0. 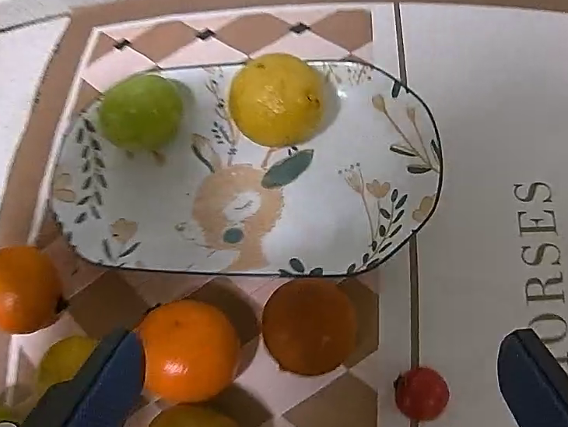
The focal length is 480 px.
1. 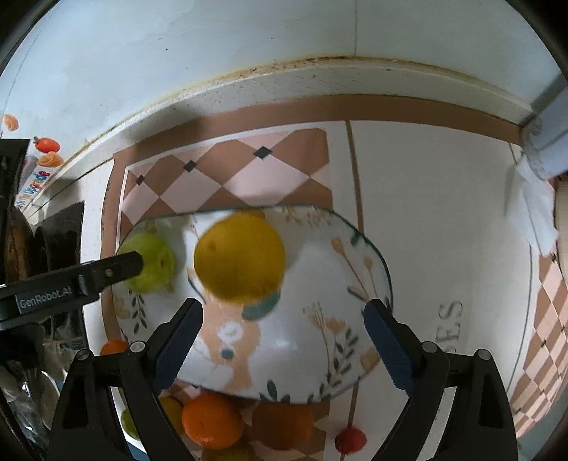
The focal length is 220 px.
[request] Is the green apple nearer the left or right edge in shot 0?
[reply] Left
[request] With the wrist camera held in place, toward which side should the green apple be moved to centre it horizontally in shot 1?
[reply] Right
